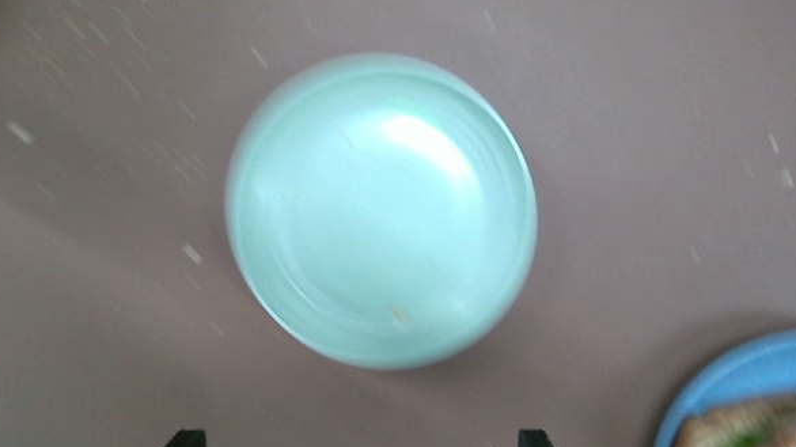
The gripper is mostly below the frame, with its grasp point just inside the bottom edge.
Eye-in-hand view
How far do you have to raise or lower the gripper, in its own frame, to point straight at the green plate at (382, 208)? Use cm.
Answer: up 6.7
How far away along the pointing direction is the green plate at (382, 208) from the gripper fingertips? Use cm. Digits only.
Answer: 20.7
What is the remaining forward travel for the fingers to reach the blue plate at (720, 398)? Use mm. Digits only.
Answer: 192
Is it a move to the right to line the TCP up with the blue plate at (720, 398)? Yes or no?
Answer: Yes.
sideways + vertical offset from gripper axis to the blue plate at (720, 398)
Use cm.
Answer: right 23.4, then down 6.4
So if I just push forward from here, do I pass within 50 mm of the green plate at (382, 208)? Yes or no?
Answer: No.
